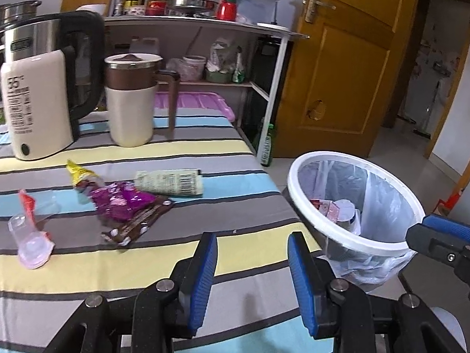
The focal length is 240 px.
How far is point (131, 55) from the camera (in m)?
0.30
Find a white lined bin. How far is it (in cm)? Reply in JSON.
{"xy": [366, 241], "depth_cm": 26.2}
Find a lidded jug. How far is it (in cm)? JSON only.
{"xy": [132, 99], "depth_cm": 30.6}
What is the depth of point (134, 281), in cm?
17.7
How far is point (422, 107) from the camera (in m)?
2.88
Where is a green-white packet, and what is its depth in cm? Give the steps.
Position in the image: (170, 182)
Endpoints: (168, 169), (168, 195)
Span in pixels = 195 - 169 = 26 px
True span ≈ 3.0 cm
Distance = focal length · true span / span in pixels = 240 · 3.0 / 26 = 27.7 cm
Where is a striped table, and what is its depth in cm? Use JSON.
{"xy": [58, 274], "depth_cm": 15.5}
